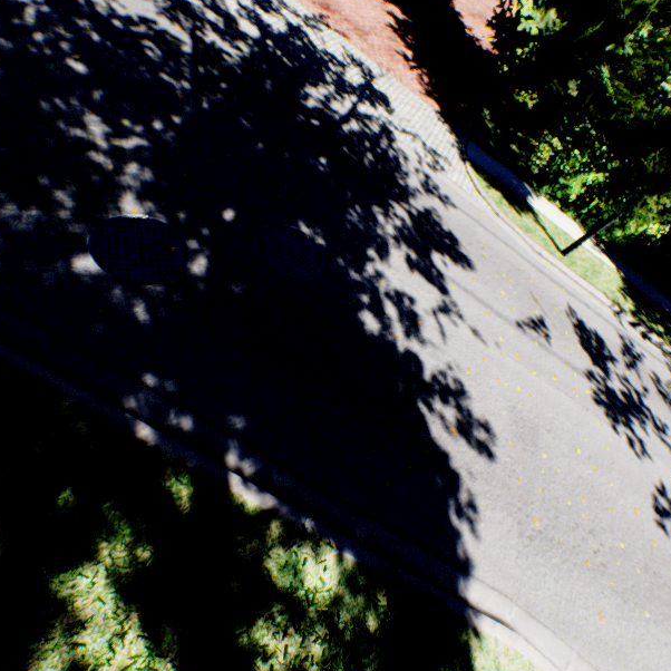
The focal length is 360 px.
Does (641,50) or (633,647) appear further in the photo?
(641,50)

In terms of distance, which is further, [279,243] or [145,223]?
[279,243]

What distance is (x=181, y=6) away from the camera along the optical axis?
8029mm

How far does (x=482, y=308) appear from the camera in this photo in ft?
24.2

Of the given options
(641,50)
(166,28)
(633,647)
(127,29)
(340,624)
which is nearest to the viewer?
(340,624)

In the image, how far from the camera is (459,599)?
4267 mm

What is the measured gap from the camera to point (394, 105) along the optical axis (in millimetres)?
10237

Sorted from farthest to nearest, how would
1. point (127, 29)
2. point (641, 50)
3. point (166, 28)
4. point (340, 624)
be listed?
point (641, 50), point (166, 28), point (127, 29), point (340, 624)

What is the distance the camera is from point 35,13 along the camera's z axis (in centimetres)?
602

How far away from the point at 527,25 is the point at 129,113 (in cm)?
990

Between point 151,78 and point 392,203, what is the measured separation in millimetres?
5011

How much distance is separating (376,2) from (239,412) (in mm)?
15807

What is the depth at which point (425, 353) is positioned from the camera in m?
6.04

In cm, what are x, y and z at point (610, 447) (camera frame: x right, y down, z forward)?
(545, 222, 694)

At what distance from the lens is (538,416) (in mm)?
6502

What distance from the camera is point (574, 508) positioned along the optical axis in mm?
5743

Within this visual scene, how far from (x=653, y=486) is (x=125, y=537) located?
910 cm

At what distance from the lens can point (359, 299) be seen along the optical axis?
6.00 m

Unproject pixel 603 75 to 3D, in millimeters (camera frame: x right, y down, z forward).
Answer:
(7706, -7459, 10301)

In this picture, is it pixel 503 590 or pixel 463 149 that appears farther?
pixel 463 149

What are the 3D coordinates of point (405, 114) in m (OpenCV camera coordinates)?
(2.00, -6.30, 10.28)

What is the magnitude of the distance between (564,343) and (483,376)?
316cm

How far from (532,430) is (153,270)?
657cm
